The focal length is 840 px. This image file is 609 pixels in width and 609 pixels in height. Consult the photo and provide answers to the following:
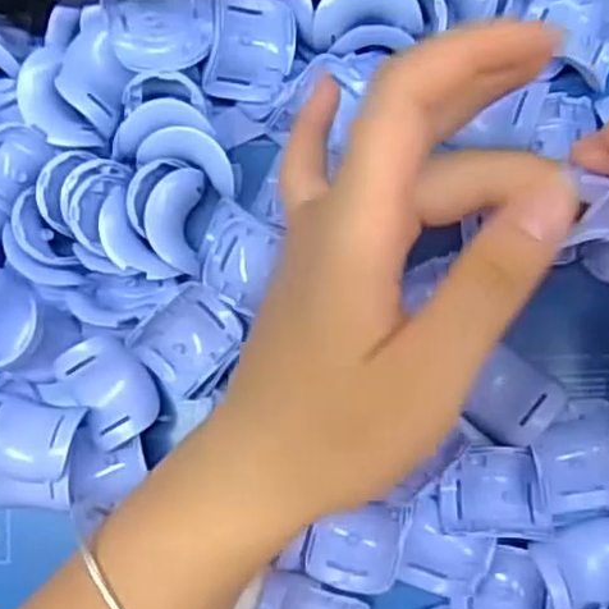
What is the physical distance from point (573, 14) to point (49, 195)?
0.643 feet

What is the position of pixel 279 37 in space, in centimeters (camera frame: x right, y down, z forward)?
(-0.9, -9.6, 30.4)

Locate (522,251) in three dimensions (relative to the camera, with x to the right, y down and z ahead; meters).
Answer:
(0.052, -0.013, 0.205)

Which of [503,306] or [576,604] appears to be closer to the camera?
[503,306]

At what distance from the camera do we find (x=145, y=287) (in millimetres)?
313

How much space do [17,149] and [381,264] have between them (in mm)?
162

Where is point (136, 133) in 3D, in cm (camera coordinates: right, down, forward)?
(-6.1, -6.1, 29.9)

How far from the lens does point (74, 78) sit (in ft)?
0.960

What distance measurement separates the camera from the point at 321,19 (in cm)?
29.7

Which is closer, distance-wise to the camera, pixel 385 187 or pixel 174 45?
pixel 385 187

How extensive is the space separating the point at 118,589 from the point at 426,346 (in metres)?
0.114

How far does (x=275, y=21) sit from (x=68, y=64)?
2.99 inches

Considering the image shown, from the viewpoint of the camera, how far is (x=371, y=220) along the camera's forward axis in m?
0.201

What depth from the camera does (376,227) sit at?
0.201 meters

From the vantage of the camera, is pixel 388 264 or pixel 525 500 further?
pixel 525 500

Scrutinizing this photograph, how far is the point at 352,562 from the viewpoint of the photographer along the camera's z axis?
0.289 meters

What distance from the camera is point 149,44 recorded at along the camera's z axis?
29.2 centimetres

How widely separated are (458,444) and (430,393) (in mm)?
96

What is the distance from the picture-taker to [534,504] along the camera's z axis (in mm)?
298

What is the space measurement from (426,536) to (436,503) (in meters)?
0.012

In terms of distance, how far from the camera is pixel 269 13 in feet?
0.996
